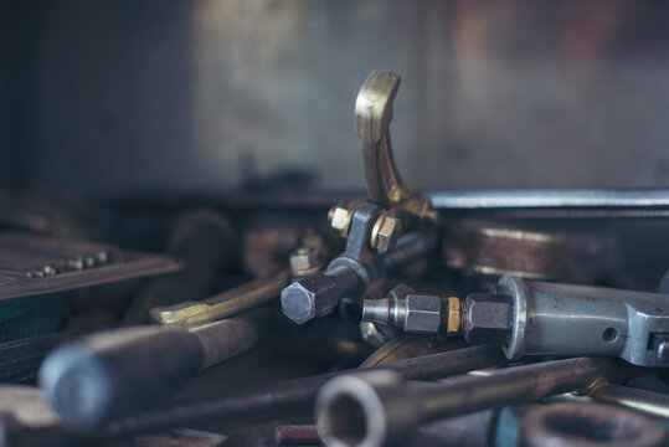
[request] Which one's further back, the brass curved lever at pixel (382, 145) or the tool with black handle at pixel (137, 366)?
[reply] brass curved lever
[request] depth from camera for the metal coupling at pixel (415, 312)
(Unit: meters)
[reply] 0.402
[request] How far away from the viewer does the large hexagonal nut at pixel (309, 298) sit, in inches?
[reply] 15.4
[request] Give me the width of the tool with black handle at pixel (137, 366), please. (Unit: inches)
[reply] 1.2
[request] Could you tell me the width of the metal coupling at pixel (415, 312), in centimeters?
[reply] 1.8
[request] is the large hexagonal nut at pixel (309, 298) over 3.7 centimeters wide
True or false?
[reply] false
